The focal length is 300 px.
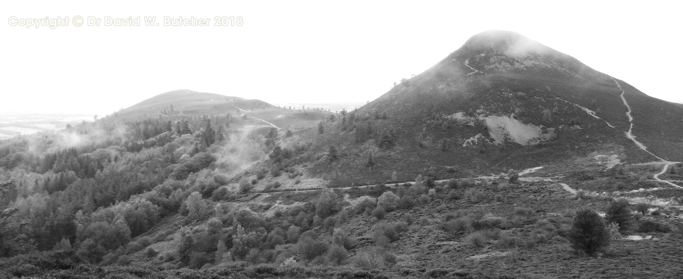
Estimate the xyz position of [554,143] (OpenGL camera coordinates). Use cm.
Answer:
(5357, -94, -7650)

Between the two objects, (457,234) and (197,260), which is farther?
(197,260)

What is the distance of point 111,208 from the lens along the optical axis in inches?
2918

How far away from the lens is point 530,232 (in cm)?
3319

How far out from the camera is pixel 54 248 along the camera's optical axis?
191 feet

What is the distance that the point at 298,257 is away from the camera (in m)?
40.7

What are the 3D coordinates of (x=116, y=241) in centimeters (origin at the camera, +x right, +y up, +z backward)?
(-4570, -2075, -6178)

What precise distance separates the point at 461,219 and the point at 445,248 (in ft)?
22.4

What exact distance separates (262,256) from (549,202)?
41.5 meters

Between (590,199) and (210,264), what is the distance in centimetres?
5509

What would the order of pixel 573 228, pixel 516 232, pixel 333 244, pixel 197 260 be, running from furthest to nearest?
pixel 197 260 → pixel 333 244 → pixel 516 232 → pixel 573 228

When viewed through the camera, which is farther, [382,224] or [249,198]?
[249,198]

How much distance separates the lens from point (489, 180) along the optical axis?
2373 inches

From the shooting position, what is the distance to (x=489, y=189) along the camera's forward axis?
53.1m

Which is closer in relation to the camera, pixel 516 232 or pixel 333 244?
pixel 516 232

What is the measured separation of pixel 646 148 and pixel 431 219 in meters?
59.9

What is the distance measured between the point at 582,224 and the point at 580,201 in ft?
58.3

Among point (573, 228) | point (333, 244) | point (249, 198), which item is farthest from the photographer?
point (249, 198)

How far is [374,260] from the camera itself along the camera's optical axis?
106ft

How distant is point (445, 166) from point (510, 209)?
94.2 ft

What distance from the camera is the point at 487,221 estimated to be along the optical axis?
3784 cm

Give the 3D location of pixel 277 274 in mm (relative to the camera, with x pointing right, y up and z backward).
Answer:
(-6191, -13033, -29344)

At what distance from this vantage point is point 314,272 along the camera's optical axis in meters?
28.8
